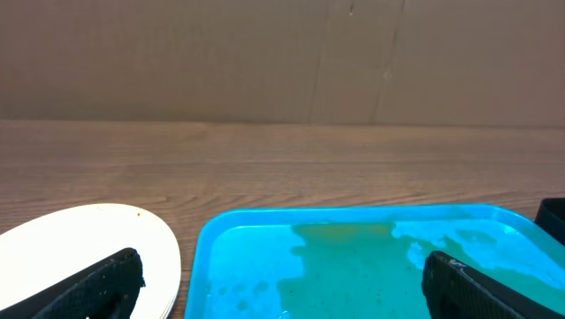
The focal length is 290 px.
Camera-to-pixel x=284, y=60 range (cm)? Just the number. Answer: 56.0
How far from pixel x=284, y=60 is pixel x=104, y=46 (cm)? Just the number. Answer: 32.8
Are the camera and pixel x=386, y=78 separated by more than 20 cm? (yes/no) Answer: Yes
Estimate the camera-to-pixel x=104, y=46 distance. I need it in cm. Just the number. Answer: 52.1
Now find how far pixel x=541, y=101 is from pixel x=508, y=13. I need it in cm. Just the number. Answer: 24.8
